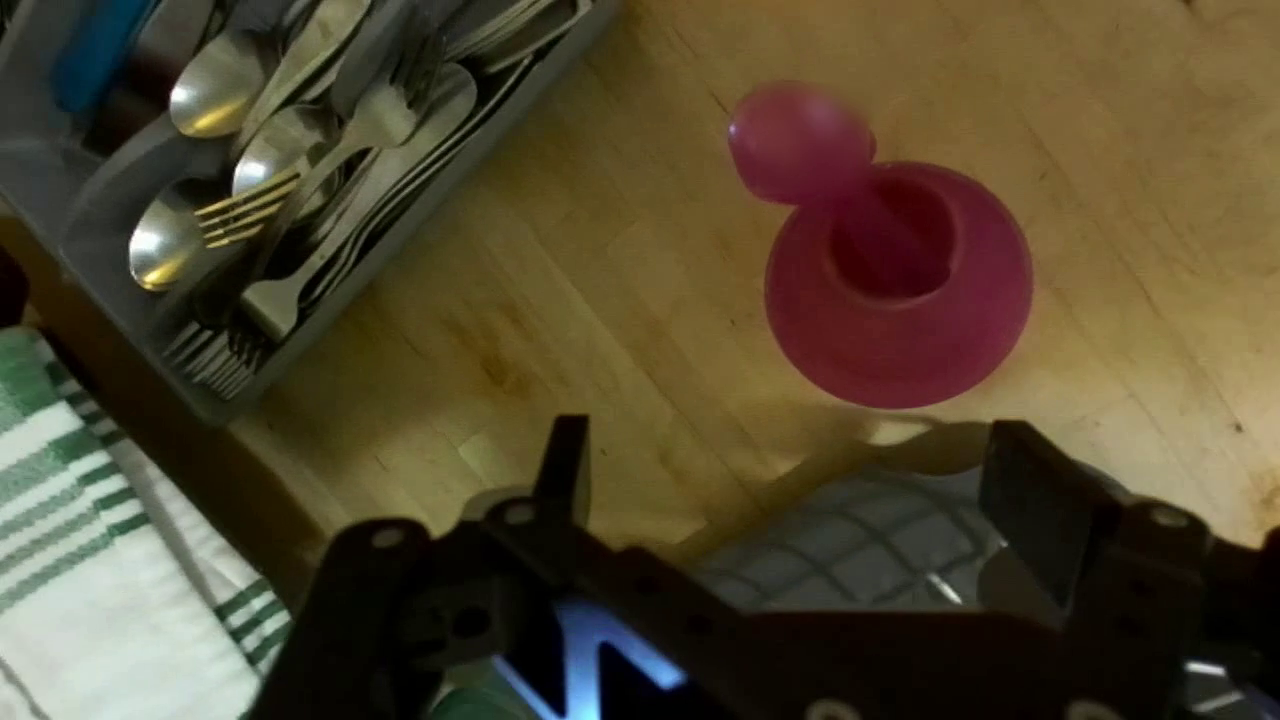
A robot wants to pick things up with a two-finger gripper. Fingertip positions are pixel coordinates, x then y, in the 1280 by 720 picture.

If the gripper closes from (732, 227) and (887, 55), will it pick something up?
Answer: Yes

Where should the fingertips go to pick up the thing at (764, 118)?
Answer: [[752, 50], [861, 233]]

